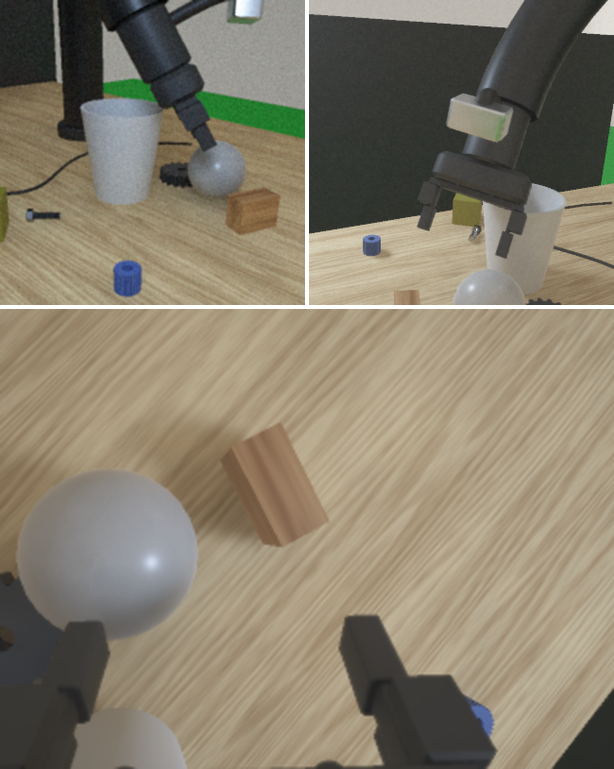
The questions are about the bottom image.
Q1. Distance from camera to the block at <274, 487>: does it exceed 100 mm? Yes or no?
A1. Yes

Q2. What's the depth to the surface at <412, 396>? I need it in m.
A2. 0.227 m

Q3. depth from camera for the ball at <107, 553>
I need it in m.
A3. 0.114 m

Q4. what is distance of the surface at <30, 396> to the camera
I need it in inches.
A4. 6.3 in

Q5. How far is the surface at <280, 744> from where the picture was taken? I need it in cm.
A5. 20.7 cm

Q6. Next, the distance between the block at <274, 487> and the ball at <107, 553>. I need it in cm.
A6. 7.5 cm

